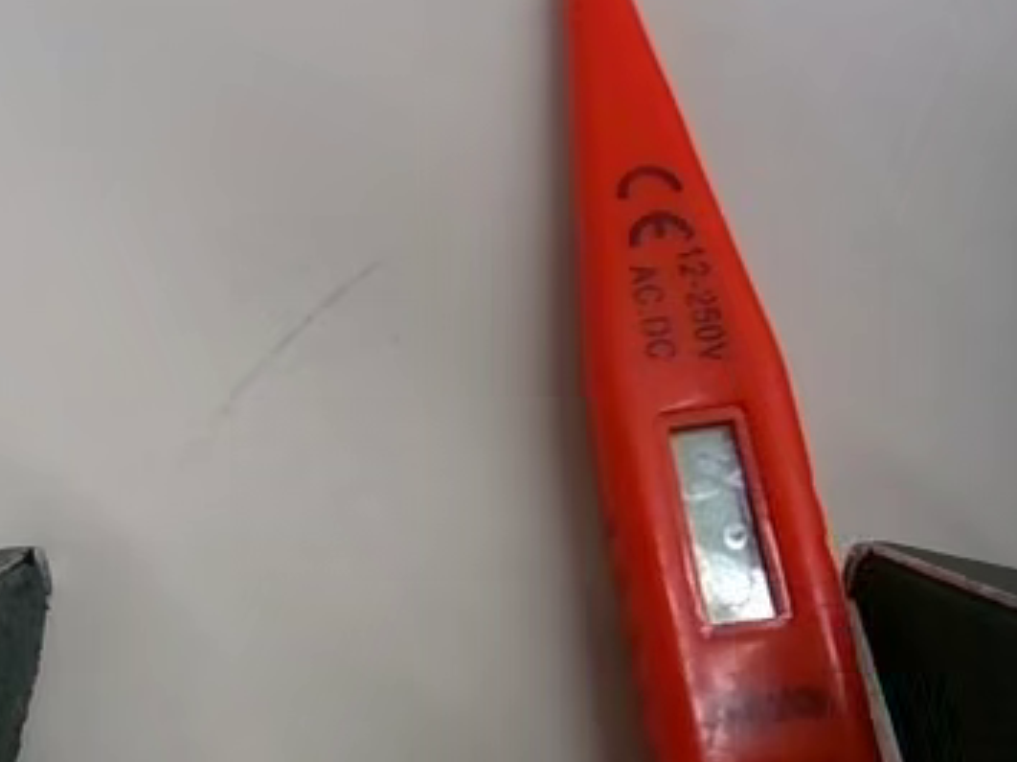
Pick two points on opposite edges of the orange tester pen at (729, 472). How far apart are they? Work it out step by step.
True span ~ 1.8 cm
Edges: (605, 501), (809, 454)
Span in pixels = sqrt((809 - 605)**2 + (501 - 454)**2) = 209 px
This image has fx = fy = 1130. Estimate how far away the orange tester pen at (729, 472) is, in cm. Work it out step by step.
Depth = focal length * true span / span in pixels = 1130 * 1.8 / 209 = 9.7 cm
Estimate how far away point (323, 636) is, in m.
0.102
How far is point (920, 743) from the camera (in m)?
0.086
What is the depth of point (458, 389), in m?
0.108
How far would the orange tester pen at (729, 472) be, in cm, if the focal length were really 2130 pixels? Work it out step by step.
Depth = focal length * true span / span in pixels = 2130 * 1.8 / 209 = 18.3 cm
